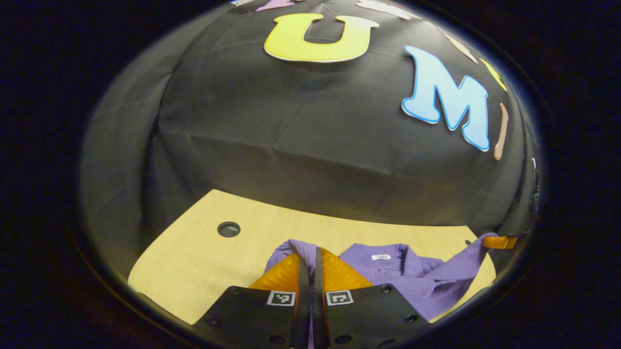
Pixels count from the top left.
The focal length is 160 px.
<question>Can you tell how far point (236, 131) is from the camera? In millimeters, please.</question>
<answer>398</answer>
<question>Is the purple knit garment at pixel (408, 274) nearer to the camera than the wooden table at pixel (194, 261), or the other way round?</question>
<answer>wooden table</answer>
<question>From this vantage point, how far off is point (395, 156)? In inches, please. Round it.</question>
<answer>14</answer>
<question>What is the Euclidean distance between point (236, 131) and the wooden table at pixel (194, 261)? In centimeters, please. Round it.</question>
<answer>40</answer>
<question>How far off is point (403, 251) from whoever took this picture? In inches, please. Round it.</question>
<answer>13</answer>
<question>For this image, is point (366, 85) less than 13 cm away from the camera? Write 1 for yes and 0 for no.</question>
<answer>0</answer>
